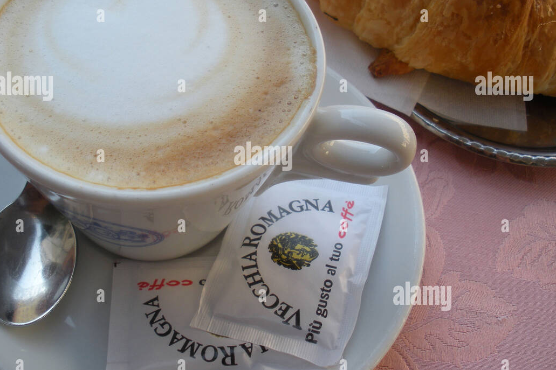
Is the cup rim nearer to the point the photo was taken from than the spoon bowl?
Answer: Yep.
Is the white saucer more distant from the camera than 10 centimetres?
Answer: Yep.
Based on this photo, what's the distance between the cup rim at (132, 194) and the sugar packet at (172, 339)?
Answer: 5.8 centimetres.
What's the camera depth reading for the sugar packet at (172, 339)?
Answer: 19.3 centimetres.
